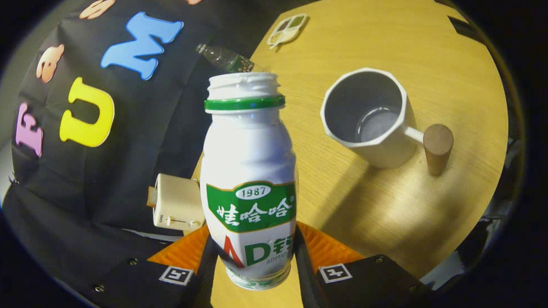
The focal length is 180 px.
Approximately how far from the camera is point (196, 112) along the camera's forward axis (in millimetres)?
711

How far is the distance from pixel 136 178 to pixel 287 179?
0.854m

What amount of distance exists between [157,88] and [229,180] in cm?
74.6

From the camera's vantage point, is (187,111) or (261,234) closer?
(261,234)

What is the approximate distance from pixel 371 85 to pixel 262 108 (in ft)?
0.461

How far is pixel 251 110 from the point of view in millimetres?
75

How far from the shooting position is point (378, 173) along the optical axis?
0.205 meters

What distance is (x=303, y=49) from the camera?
386 mm

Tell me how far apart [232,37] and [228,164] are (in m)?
0.857

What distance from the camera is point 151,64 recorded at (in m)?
0.519

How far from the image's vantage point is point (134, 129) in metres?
0.583

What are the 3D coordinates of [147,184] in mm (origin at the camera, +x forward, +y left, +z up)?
(688, 591, -176)

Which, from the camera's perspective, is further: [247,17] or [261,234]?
[247,17]

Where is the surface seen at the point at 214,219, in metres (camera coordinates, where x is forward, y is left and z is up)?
(0.091, 0.032, -0.043)

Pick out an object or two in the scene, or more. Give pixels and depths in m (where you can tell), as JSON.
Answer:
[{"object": "cream toaster-like box", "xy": [175, 202], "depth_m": 0.420}, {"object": "wooden-ended handle", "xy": [437, 145]}, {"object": "white cup", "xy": [369, 115], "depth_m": 0.195}, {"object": "small flat white tray", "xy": [287, 30], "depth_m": 0.456}, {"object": "clear plastic bottle", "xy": [225, 58]}, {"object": "wooden table", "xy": [398, 213], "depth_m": 0.168}]

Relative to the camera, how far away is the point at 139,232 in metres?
0.715

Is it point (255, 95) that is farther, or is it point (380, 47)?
point (380, 47)

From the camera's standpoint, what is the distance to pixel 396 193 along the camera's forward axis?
0.179 m
